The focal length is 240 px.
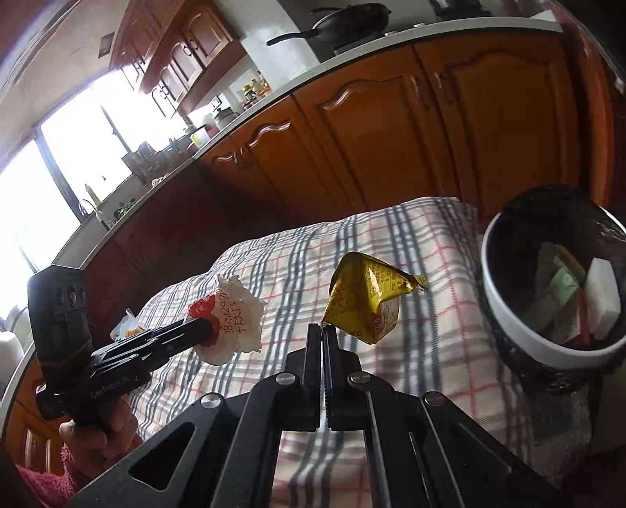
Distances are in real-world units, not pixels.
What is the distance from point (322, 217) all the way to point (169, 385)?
92.2 cm

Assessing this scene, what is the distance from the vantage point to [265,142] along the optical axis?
0.873 metres

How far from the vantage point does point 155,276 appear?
1.127 meters

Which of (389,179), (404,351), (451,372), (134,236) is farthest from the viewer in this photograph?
(134,236)

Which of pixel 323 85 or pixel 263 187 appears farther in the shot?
pixel 263 187

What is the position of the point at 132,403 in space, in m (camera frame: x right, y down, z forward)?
(-0.332, 0.245, 0.282)

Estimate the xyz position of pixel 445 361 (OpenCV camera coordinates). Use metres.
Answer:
(0.092, 0.069, 0.147)

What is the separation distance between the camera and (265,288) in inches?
13.56

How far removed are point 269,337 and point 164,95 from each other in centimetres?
198.2

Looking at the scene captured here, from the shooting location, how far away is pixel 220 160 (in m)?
1.103

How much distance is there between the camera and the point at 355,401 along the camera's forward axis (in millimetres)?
72

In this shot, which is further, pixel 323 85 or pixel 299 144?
pixel 299 144

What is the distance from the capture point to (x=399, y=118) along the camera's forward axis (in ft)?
1.845

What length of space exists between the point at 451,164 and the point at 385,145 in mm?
210

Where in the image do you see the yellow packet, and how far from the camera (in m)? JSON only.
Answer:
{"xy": [363, 296], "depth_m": 0.136}

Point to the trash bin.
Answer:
[548,296]

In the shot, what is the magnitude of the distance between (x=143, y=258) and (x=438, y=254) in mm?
1366

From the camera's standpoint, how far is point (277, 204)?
3.803 ft

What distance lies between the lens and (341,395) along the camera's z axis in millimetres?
74
